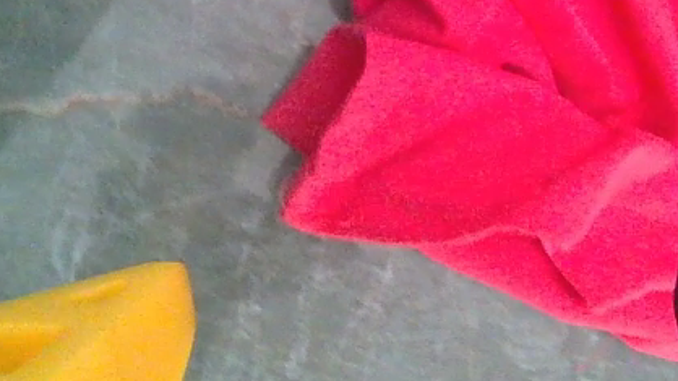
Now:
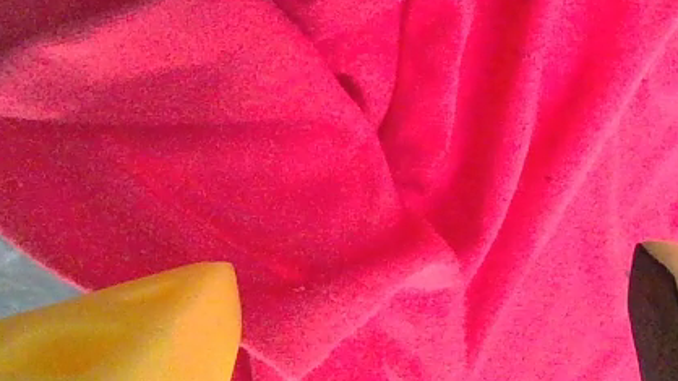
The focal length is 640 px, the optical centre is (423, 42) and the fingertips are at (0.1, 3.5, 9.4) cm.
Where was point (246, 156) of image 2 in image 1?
[473, 140]
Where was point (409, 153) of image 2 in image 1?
[587, 88]
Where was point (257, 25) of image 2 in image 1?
[421, 62]
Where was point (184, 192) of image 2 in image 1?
[444, 176]
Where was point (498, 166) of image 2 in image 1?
[658, 61]
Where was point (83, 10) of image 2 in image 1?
[332, 109]
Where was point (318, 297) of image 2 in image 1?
[557, 194]
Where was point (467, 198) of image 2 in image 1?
[657, 98]
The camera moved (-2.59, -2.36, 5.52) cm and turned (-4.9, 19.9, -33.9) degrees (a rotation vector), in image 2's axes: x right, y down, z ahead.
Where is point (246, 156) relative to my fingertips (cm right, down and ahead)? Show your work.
In image 1: (473, 140)
Lens distortion: small
With the camera's turn undone = (473, 140) rotated by (4.9, -19.9, 33.9) degrees = (209, 36)
Parallax in y = 36 - 156 = -120 px
Pixels from centre = 36 - 42 = -6 px
Depth = (focal length * move down - pixels from centre * move ahead) / parallax = (640 * (-2.36) - (-6) * 5.52) / (-120) = (-1510.4 - (-33.12)) / (-120) = -1477.28 / (-120) = 12.3 cm
Right of the camera = (x - centre x) * depth / focal length = (246 - 423) * 12.3 / 640 = -3.4 cm
Down from the camera = (y - centre y) * depth / focal length = (156 - 42) * 12.3 / 640 = 2.2 cm
Offset = (right, down, depth) - fingertips = (-3.4, 2.2, 12.3) - (0.1, 3.5, 9.4) = (-3.5, -1.3, 2.9) cm
Is that point where the fingertips would close? no
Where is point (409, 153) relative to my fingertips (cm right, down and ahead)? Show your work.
In image 1: (587, 88)
Lens distortion: small
With the camera's turn undone = (587, 88) rotated by (4.9, -19.9, 33.9) degrees = (337, 53)
Parallax in y = 53 - 153 = -100 px
Pixels from centre = 53 - 42 = 11 px
Depth = (focal length * move down - pixels from centre * move ahead) / parallax = (640 * (-2.36) - 11 * 5.52) / (-100) = (-1510.4 - 60.72) / (-100) = -1571.12 / (-100) = 15.7 cm
Right of the camera = (x - centre x) * depth / focal length = (409 - 423) * 15.7 / 640 = -0.3 cm
Down from the camera = (y - centre y) * depth / focal length = (153 - 42) * 15.7 / 640 = 2.7 cm
Offset = (right, down, depth) - fingertips = (-0.3, 2.7, 15.7) - (0.1, 3.5, 9.4) = (-0.4, -0.8, 6.3) cm
Is that point where the fingertips would close? no
